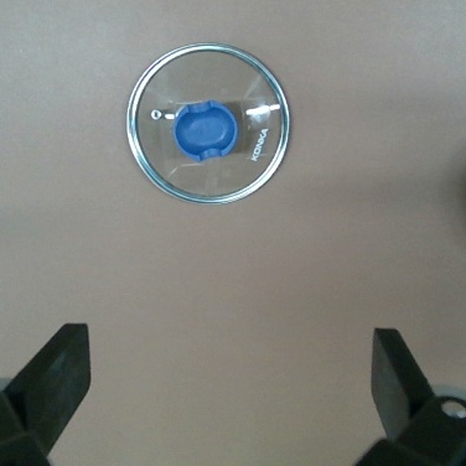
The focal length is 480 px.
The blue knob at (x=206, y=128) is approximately 6.1 cm in width.
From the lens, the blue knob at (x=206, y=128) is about 46.1 cm away.
